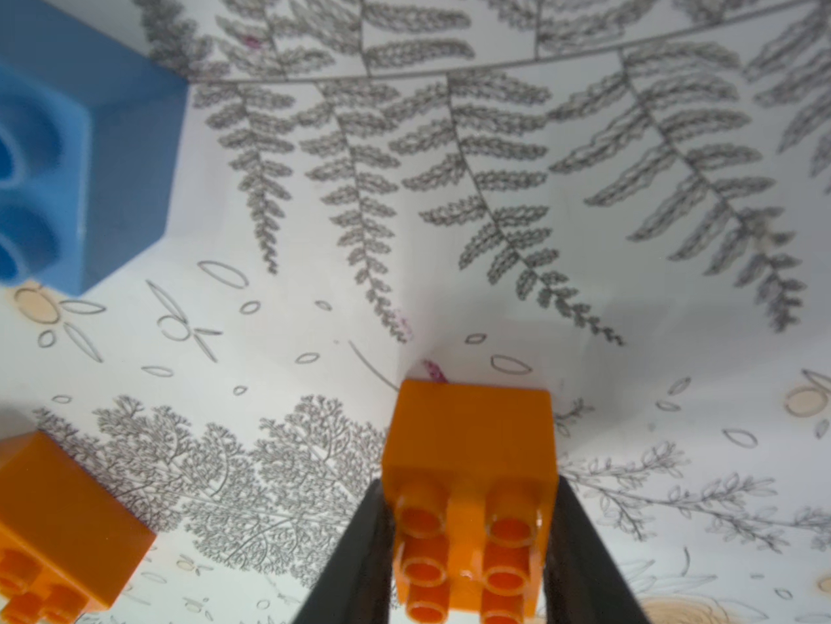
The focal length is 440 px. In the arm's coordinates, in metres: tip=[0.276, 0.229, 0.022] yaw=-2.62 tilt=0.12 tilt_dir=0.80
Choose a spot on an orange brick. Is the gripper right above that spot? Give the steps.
Orange brick: at (469, 444)
Going straight down, the gripper lands at: (464, 500)
Gap right in the picture ≈ 0.001 m
Gap up in the picture ≈ 0.020 m
Picture right, in the arm's axes = (cos(yaw), sin(yaw)) = (cos(-2.62), sin(-2.62)) = (-0.867, -0.498)
Picture up, in the arm's axes = (-sin(yaw), cos(yaw)) = (0.498, -0.867)
Move = gap right × picture right + gap up × picture up = 0.001 × (-0.867, -0.498) + 0.020 × (0.498, -0.867) = (0.009, -0.018) m
New position = tip + move = (0.276, 0.229) + (0.009, -0.018) = (0.285, 0.211) m
Distance to move = √(0.009² + (-0.018)²) = 0.02012 m
Lined up (within 0.02 m)? 0.02012 ≥ 0.02, so no
